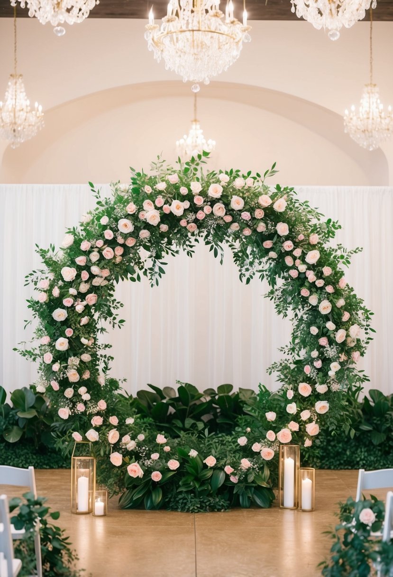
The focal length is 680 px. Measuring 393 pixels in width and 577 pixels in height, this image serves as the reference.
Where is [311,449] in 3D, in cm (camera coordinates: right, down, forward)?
(113, 158, 669)

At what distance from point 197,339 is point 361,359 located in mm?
1903

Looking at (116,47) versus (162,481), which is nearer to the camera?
(162,481)

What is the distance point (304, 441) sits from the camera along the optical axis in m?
5.79

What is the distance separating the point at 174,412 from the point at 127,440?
1.83m

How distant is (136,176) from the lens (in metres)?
5.65

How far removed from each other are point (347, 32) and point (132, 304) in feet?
14.1

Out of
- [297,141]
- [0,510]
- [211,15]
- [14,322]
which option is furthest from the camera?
[297,141]

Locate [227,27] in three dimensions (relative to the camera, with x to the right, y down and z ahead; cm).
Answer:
(25, -208, 541)

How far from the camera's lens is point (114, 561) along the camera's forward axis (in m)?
4.51

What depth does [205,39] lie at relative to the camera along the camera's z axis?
535cm

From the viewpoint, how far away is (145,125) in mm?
9188

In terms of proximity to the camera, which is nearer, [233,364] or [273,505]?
[273,505]

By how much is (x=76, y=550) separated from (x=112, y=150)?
19.2 ft

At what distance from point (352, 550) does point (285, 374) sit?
8.64 feet

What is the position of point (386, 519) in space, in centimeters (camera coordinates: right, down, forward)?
(96, 116, 342)

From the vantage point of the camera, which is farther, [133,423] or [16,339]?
[16,339]

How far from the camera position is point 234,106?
918 cm

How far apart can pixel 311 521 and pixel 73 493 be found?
76.3 inches

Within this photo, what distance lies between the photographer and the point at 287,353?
6023 millimetres

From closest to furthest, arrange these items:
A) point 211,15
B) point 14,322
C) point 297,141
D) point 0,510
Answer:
point 0,510 < point 211,15 < point 14,322 < point 297,141

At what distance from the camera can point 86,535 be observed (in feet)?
16.4

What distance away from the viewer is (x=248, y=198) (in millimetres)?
5688
